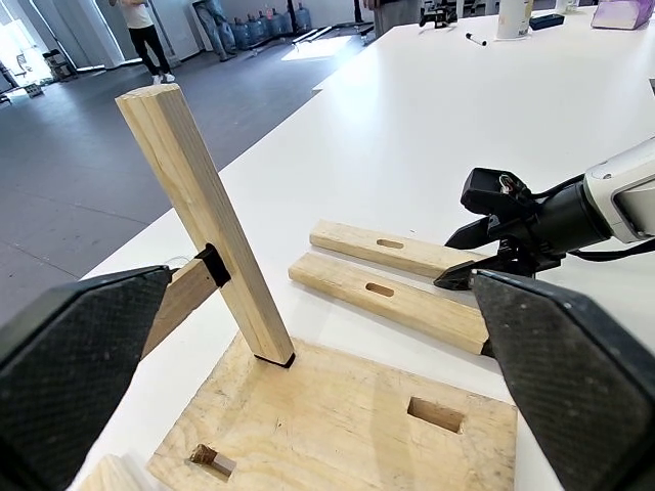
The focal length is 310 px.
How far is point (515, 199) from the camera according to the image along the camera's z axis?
0.262 m

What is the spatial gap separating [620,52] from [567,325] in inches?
37.28

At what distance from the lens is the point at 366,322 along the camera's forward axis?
30.7 centimetres

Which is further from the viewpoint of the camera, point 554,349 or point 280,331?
point 280,331

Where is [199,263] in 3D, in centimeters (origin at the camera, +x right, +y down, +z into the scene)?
(-8.1, 0.1, 19.5)

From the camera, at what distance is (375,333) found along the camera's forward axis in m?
0.296

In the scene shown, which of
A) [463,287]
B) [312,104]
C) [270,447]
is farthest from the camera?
[312,104]

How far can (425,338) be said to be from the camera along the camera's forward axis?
0.284 metres

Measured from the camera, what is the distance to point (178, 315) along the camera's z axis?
0.188 m

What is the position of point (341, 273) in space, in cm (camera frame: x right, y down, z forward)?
(1.5, 1.3, 33.2)

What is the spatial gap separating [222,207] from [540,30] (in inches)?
43.36

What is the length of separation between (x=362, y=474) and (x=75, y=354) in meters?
0.198

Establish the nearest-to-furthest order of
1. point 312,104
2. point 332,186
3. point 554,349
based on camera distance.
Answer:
point 554,349 → point 332,186 → point 312,104

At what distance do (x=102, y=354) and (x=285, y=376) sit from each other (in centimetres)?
20.3

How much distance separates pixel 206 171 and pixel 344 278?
0.188 meters

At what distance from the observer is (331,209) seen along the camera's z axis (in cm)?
45.5

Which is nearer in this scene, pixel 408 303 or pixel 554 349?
pixel 554 349

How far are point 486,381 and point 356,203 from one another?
28.7 centimetres

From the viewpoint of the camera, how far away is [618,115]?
0.475m

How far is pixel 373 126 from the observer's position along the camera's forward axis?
625 millimetres

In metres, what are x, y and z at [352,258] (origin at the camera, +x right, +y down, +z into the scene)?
(0.031, -0.004, 0.379)

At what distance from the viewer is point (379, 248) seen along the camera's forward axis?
35.8 centimetres

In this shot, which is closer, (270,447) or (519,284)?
(519,284)
